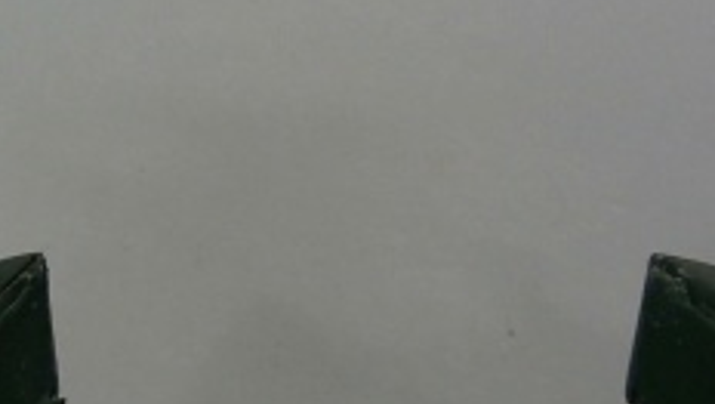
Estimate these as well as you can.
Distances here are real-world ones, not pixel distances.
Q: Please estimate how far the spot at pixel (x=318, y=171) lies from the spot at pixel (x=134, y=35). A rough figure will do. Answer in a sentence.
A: It's about 3 in.
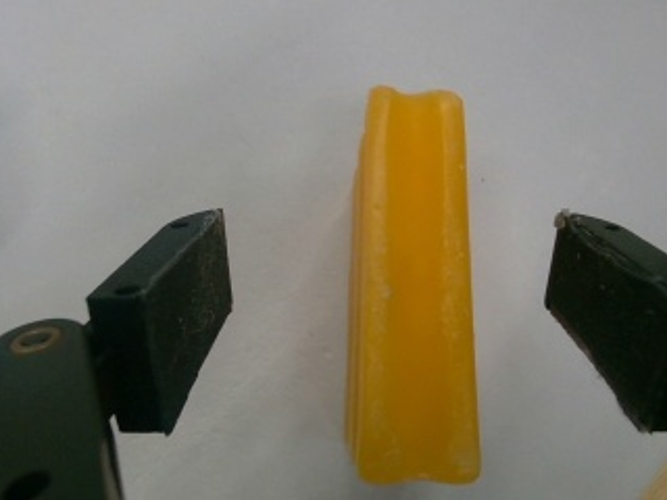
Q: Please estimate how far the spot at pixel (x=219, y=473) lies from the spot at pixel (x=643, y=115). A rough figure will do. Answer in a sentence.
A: It's about 10 in.
